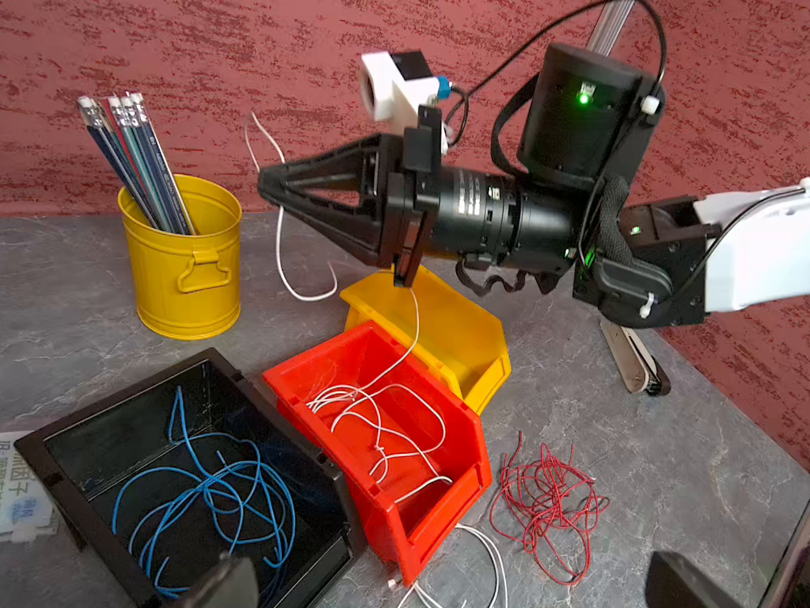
If the yellow bin at pixel 182,268 were picked up and set down at the rigid red bin at pixel 370,350, it would have traveled across the image to the right.
If the robot picked up the rigid red bin at pixel 370,350, it would carry it to the black bin at pixel 93,449 by moving it to the left in the frame.
The vertical direction in the picture that takes the rigid red bin at pixel 370,350 to the black bin at pixel 93,449 is down.
Pushing the black bin at pixel 93,449 to the rigid red bin at pixel 370,350 moves it, in depth from the camera, farther
The yellow bin at pixel 182,268 is the target; the vertical direction the black bin at pixel 93,449 needs to travel in the image is up.
